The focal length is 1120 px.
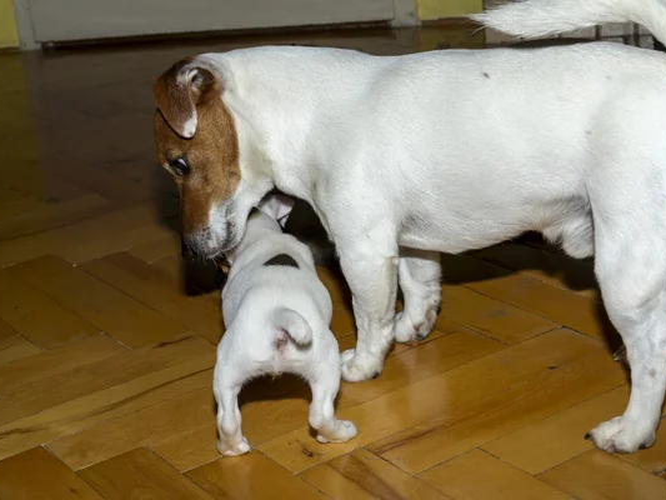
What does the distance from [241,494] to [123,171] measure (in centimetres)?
221

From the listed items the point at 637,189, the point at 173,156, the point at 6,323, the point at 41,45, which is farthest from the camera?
the point at 41,45

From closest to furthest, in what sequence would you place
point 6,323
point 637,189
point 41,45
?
point 637,189 < point 6,323 < point 41,45

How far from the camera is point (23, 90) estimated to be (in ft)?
18.0

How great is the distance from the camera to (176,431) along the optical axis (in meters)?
2.40

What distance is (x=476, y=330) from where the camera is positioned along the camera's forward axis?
9.15ft

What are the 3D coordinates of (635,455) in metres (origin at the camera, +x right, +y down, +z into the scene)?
(0.59, 0.40, 2.20)

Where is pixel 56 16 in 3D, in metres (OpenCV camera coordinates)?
(-1.55, -1.30, 6.26)

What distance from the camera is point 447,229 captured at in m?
2.43

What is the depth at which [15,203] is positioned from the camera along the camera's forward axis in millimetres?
3911

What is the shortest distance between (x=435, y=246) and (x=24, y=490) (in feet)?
3.31

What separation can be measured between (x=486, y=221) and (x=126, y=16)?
173 inches

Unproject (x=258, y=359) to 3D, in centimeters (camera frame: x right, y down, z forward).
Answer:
(-14, 21, 216)

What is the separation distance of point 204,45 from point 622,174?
4279 millimetres

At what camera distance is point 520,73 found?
7.35ft

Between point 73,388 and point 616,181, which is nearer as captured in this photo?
point 616,181

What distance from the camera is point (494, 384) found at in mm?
2515

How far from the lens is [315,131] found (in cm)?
244

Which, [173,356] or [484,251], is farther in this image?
[484,251]

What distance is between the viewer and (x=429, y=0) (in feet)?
20.1

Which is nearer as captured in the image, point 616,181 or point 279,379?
point 616,181

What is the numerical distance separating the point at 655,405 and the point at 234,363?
0.83 m

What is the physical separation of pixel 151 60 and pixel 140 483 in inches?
158
